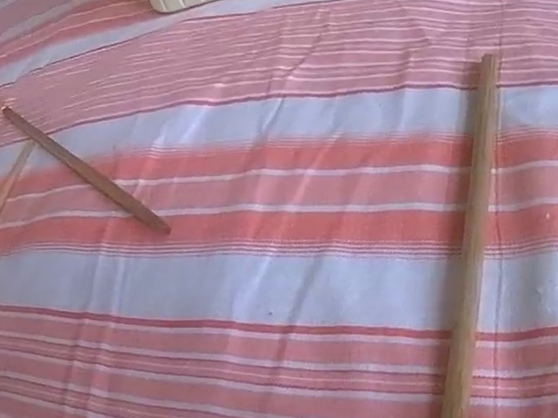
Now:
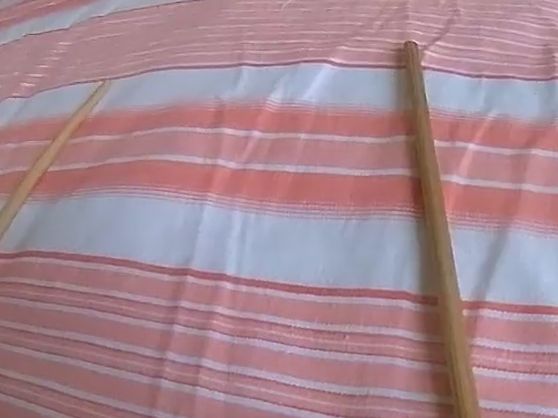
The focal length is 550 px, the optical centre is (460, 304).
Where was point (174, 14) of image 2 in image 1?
[96, 62]
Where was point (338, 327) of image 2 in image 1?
[182, 356]
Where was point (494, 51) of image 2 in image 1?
[352, 65]
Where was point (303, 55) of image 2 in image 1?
[186, 96]
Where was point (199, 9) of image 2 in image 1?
[115, 54]
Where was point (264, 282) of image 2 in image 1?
[135, 320]
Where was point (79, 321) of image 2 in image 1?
[14, 361]
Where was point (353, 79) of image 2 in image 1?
[224, 115]
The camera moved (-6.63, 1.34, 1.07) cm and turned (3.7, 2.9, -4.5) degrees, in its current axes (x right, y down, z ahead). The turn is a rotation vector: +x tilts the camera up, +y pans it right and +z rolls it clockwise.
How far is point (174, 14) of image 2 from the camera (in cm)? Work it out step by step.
Match in image 1: (96, 62)
Lens distortion: too large to triangulate
Estimated depth ~ 25.4 cm
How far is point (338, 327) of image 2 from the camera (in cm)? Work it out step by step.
Match in image 1: (182, 356)
Lens distortion: too large to triangulate
Estimated depth ~ 14.4 cm
